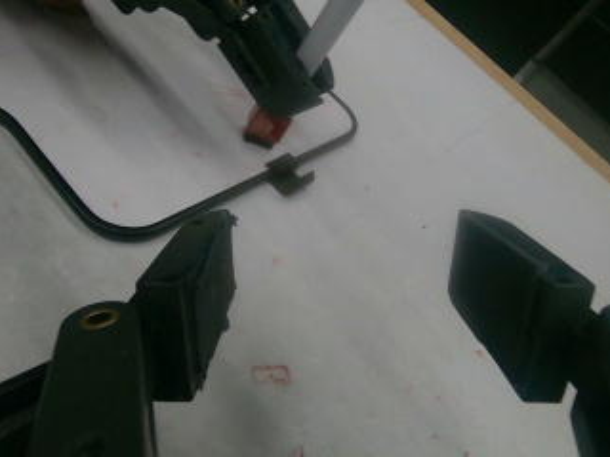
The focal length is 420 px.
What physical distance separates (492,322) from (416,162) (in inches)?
7.10

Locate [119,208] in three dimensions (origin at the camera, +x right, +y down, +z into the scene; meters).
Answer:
(-0.068, -0.007, 0.153)

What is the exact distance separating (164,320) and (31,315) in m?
0.079

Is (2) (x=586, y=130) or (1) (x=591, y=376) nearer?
(1) (x=591, y=376)

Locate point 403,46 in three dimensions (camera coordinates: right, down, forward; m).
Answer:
(0.081, -0.150, 0.338)

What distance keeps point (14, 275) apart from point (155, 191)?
55 mm

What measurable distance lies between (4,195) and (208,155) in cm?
7.7

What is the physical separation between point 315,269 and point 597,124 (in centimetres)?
162.4

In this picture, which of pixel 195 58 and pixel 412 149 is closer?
pixel 195 58

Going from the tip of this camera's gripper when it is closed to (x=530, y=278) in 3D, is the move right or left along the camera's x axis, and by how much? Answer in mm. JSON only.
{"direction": "right", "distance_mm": 31}

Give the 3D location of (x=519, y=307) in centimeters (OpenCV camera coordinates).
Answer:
(4.0, 1.5, 7.6)

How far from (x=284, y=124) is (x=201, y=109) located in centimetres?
4.3

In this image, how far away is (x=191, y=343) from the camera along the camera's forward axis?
0.239 feet

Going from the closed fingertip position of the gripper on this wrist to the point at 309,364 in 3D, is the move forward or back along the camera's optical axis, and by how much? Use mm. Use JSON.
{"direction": "forward", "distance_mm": 39}

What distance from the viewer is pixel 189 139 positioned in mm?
185

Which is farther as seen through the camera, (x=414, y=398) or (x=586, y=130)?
(x=586, y=130)

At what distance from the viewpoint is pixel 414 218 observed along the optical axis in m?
0.222

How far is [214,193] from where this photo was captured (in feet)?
0.572

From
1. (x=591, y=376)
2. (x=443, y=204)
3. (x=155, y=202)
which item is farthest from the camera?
(x=443, y=204)

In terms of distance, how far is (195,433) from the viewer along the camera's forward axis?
0.124m

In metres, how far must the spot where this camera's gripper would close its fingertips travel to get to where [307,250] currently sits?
0.068

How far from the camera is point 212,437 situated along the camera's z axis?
12.5 centimetres

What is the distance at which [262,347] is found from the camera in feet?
0.484

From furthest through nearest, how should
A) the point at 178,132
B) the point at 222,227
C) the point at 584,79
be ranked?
the point at 584,79
the point at 178,132
the point at 222,227

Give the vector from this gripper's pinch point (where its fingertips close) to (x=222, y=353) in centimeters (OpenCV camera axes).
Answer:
(-3.8, 3.6, 2.8)

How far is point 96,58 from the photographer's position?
0.189 meters

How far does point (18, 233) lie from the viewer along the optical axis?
13.5 cm
